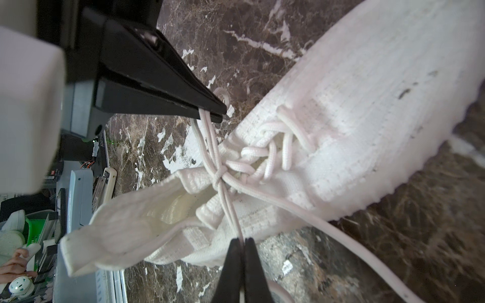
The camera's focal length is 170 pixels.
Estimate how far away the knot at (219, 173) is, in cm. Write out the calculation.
Real size ≈ 1.4 cm
Opposite edges: (213, 187), (223, 165)
Size in pixels = √((223 − 213)² + (187 − 165)²) = 24 px
Depth = focal length × real size ÷ size in pixels = 170 × 1.4 ÷ 24 = 9.9 cm
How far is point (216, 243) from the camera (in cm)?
12.5
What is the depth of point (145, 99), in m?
0.106
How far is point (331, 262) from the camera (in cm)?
11.4
